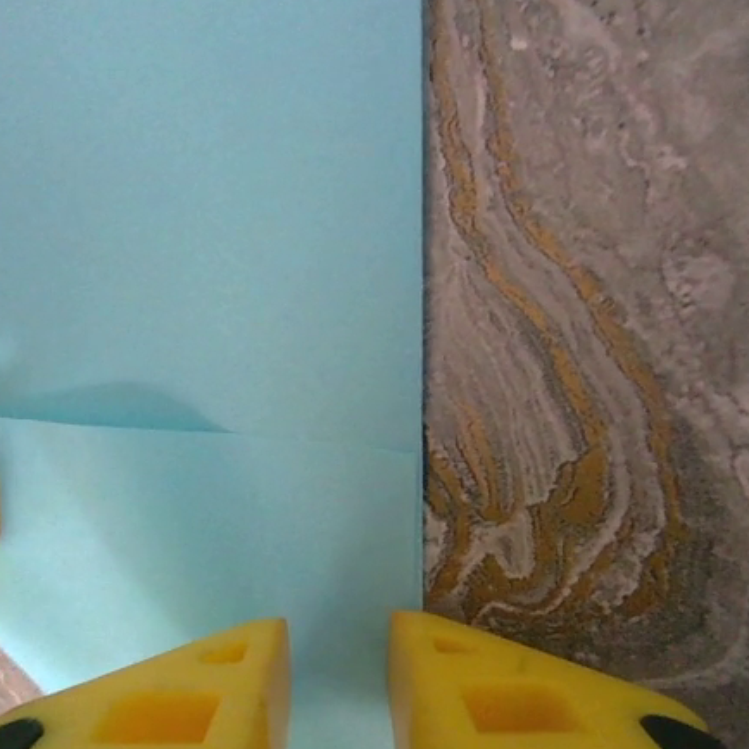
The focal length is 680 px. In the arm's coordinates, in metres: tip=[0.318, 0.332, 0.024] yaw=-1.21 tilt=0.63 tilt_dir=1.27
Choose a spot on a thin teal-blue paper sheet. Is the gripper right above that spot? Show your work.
Thin teal-blue paper sheet: at (100, 220)
Where the gripper would land: (360, 633)
Gap right in the image ~ -0.040 m
Gap up in the image ~ 0.062 m
Image right, in the arm's axes = (cos(yaw), sin(yaw)) = (cos(-1.21), sin(-1.21)) = (0.353, -0.936)
Image up, in the arm's axes = (-sin(yaw), cos(yaw)) = (0.936, 0.353)
Move = gap right * image right + gap up * image up = -0.040 * (0.353, -0.936) + 0.062 * (0.936, 0.353) = (0.044, 0.059) m
New position = tip + move = (0.318, 0.332) + (0.044, 0.059) = (0.362, 0.391) m
Length of the move = sqrt(0.044**2 + 0.059**2) = 0.074 m
Lined up (within 0.02 m)? 0.074 >= 0.02, so no
